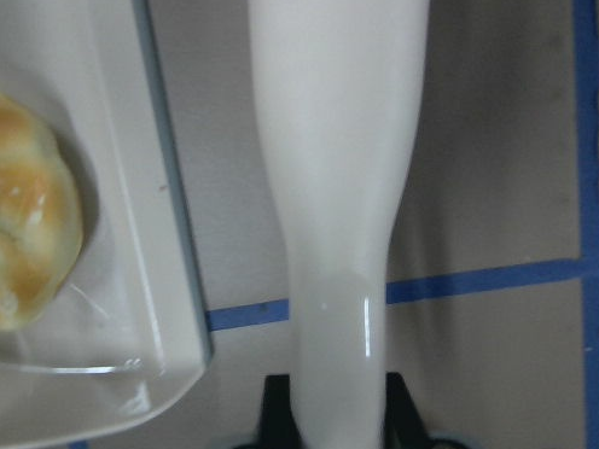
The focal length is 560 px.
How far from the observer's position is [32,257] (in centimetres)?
19.9

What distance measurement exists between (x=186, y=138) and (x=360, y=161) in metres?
0.107

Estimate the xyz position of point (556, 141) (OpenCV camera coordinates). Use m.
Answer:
(0.101, -0.033, 0.218)

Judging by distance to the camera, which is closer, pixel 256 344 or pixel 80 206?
pixel 80 206

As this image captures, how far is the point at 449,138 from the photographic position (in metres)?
0.219

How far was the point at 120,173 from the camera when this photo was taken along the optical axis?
0.212 m

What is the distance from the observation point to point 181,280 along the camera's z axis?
0.741ft

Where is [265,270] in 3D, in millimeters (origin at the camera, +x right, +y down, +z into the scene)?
(-14, 19, 234)

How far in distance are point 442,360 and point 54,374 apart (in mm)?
168

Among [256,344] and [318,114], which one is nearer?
[318,114]

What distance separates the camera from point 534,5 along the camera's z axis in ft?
0.669

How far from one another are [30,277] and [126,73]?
0.267 feet

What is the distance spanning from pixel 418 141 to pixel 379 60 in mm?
101

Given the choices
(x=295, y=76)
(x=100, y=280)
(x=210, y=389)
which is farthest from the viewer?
(x=210, y=389)

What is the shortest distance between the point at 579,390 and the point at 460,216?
99mm

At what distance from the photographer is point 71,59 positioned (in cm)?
19.8

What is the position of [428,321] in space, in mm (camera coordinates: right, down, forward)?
(56, 42, 243)

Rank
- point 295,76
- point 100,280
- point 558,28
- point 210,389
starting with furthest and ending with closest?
point 210,389, point 100,280, point 558,28, point 295,76

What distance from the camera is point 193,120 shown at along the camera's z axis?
0.703 feet

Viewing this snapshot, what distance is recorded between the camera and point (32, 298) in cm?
20.5

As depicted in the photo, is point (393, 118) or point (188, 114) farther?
point (188, 114)

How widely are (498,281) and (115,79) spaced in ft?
0.568

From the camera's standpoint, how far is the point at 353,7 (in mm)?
119
